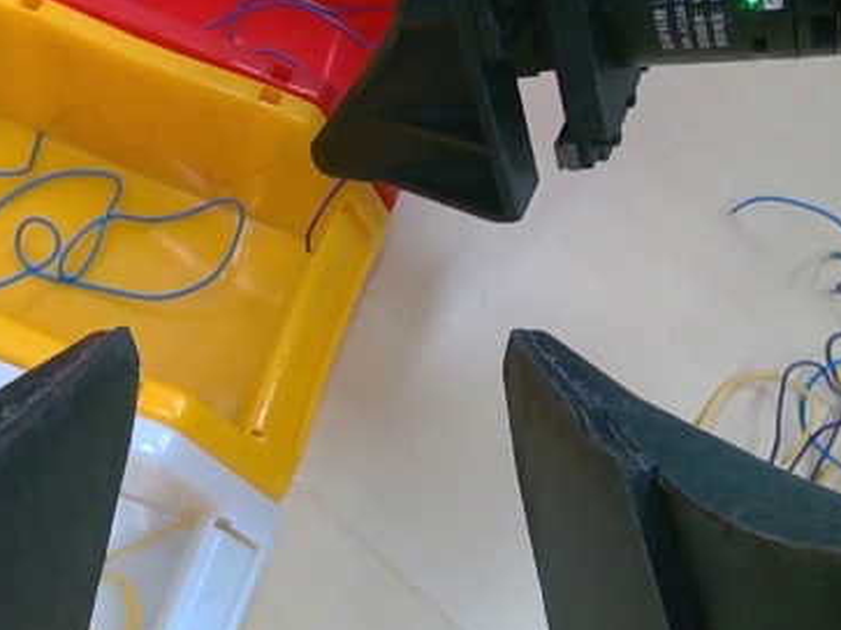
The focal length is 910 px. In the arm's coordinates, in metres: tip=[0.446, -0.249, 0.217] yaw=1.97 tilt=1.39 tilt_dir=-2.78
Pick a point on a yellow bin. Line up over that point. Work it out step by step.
Yellow bin: at (1, 84)
Where the gripper would land: (243, 527)
Error right in the image ≈ -0.101 m
Error up in the image ≈ 0.166 m
Image right, in the arm's axes = (cos(yaw), sin(yaw)) = (cos(1.97), sin(1.97)) = (-0.389, 0.921)
Image up, in the arm's axes = (-sin(yaw), cos(yaw)) = (-0.921, -0.389)
Move = error right × image right + error up × image up = -0.101 × (-0.389, 0.921) + 0.166 × (-0.921, -0.389) = (-0.114, -0.158) m
Target = tip + move = (0.446, -0.249) + (-0.114, -0.158) = (0.332, -0.407) m
Distance to move = √((-0.114)² + (-0.158)²) = 0.195 m
Lined up before moving (within 0.02 m)? 0.195 ≥ 0.02, so no
